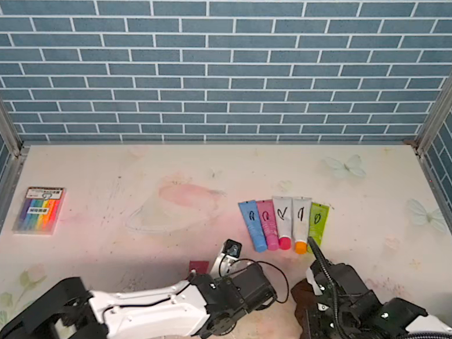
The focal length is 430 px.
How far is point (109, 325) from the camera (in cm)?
47.7
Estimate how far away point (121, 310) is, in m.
0.50
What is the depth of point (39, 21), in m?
0.98
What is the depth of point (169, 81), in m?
1.11
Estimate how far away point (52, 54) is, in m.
1.04
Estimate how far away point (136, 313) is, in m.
0.52
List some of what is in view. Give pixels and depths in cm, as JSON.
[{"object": "rainbow highlighter pen pack", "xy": [39, 213], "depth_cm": 106.3}, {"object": "white pink-capped toothpaste tube", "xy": [282, 205], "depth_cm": 108.3}, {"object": "white orange-capped toothpaste tube", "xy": [301, 206], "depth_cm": 107.4}, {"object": "magenta toothpaste tube", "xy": [266, 207], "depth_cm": 108.7}]
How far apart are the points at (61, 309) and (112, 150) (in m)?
0.80
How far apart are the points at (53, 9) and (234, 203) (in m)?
0.62
